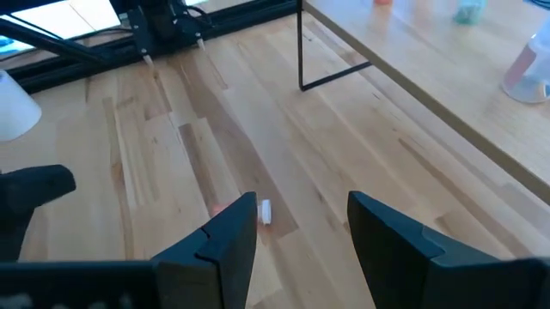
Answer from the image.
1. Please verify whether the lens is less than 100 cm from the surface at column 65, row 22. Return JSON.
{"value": true}
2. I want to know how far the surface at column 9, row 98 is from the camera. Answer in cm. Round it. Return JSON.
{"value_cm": 41}
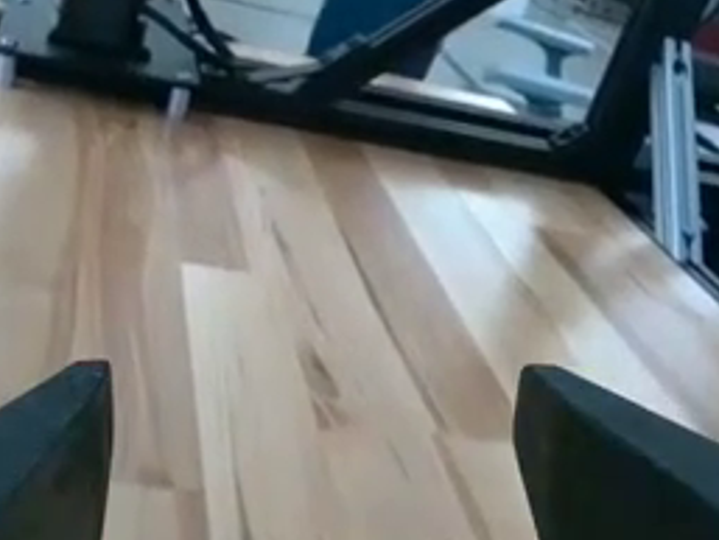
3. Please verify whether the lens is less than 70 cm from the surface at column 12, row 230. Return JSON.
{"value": true}
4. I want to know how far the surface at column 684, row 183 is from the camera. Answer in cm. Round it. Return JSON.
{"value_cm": 61}
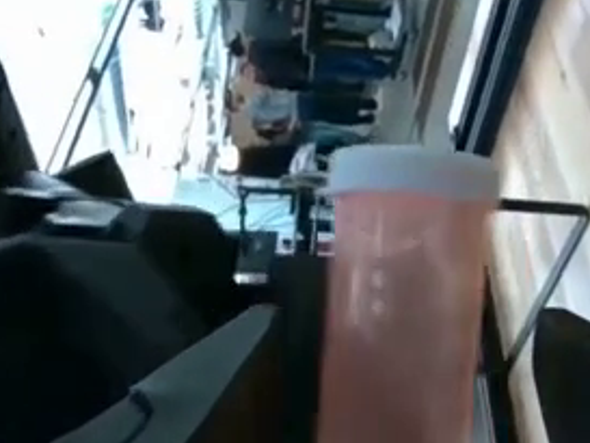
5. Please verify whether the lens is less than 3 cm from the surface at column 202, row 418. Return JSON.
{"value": false}
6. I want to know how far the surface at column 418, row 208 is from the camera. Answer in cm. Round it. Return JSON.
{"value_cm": 10}
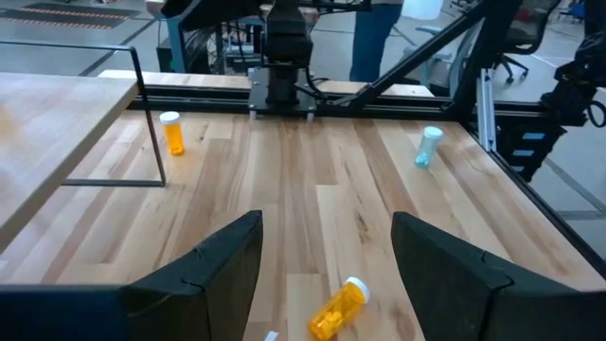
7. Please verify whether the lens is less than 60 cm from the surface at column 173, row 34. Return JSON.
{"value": false}
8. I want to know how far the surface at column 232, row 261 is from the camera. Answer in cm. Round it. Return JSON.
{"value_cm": 7}
